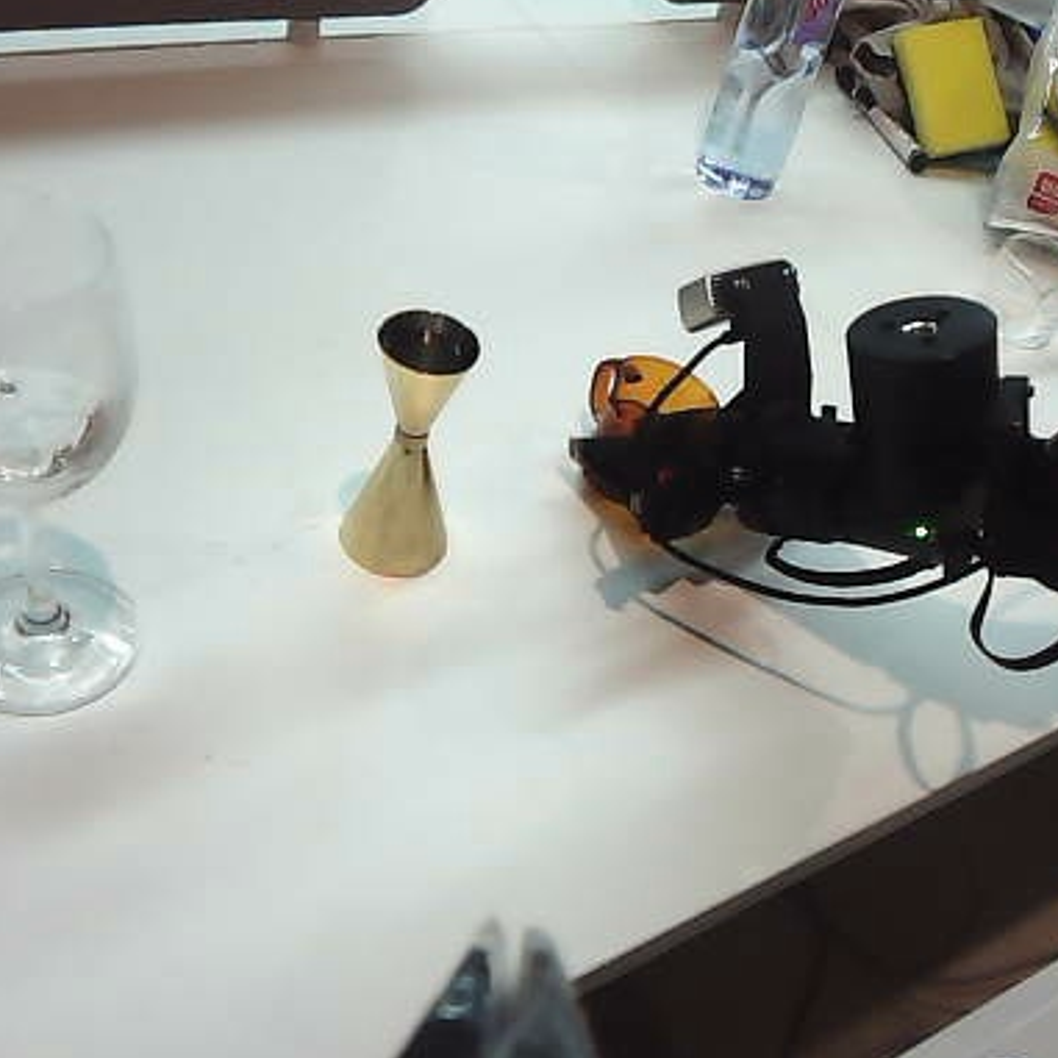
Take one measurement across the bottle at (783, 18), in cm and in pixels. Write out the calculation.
True size ≈ 5.8 cm
Endpoints: (747, 6), (828, 35)
Size in the image = √((828 − 747)² + (35 − 6)²) = 86 px
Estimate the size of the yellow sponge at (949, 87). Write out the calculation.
True size ≈ 10.6 cm
Endpoints: (934, 23), (966, 152)
Size in the image = √((966 − 934)² + (152 − 23)²) = 133 px
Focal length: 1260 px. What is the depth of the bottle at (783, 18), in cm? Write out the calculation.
Depth = focal length × true size / size in the image = 1260 × 5.8 / 86 = 85.0 cm
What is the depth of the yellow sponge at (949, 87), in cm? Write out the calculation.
Depth = focal length × true size / size in the image = 1260 × 10.6 / 133 = 100.4 cm
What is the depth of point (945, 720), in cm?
62.0
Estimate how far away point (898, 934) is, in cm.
128.3
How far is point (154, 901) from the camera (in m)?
0.468
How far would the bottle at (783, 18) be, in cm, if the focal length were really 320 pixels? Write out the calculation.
Depth = focal length × true size / size in the image = 320 × 5.8 / 86 = 21.6 cm
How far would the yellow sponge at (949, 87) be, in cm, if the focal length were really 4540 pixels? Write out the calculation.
Depth = focal length × true size / size in the image = 4540 × 10.6 / 133 = 361.8 cm
